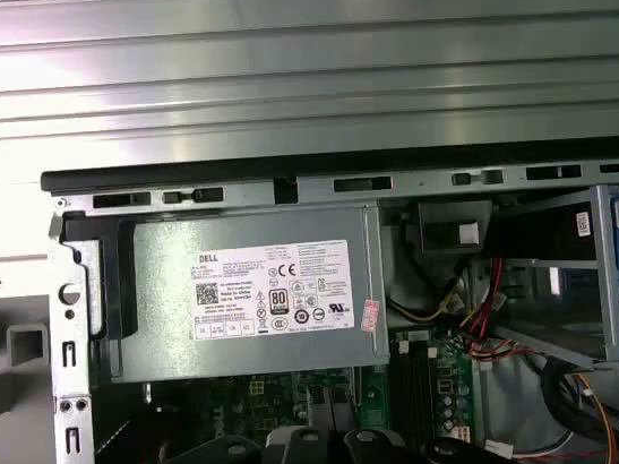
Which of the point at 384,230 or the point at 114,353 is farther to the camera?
the point at 384,230

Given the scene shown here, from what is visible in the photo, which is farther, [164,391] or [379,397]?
[379,397]

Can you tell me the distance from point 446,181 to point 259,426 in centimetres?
24.4

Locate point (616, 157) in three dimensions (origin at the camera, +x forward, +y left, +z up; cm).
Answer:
(21.6, -14.7, 3.5)

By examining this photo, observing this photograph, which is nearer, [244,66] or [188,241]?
[188,241]

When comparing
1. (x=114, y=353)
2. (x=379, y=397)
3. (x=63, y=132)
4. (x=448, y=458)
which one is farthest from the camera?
(x=63, y=132)

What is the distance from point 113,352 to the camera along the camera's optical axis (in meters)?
0.21

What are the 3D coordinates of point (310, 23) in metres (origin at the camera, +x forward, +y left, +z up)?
(0.387, -0.001, 0.180)

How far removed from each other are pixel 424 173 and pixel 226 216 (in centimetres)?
9.6

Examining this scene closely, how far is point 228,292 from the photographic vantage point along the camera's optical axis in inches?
8.42

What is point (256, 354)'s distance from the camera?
21.3 centimetres

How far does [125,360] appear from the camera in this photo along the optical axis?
0.689 ft

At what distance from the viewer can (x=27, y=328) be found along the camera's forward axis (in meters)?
0.32

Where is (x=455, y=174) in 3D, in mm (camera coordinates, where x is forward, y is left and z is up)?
(211, -68, 27)

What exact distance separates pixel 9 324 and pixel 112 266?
0.23 m

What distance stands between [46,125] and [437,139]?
0.33 m

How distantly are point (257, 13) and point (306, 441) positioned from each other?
369 millimetres

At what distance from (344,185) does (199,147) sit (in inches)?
8.11

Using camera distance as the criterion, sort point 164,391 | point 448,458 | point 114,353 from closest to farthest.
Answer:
point 448,458 → point 114,353 → point 164,391

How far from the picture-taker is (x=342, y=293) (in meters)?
0.22

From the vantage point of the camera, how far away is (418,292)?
0.37 metres

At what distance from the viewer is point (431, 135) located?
0.39 meters

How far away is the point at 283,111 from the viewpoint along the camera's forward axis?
38.3 centimetres
